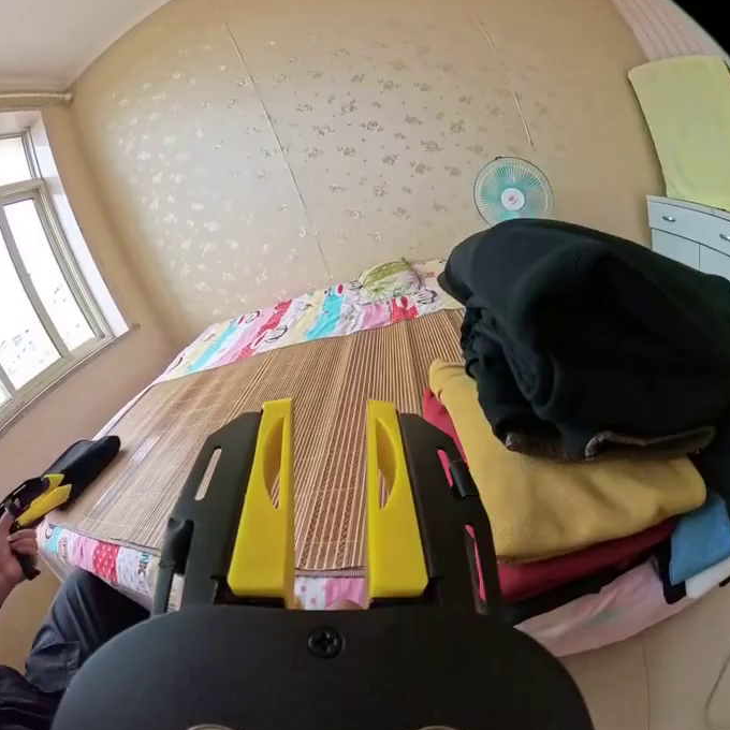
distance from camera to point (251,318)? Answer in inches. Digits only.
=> 69.0
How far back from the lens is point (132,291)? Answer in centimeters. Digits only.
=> 171.5
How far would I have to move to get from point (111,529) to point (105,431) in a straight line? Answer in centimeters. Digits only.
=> 73.6
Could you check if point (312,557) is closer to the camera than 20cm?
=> No
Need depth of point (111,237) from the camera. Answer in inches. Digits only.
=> 62.5
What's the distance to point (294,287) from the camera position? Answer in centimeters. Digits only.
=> 179.5
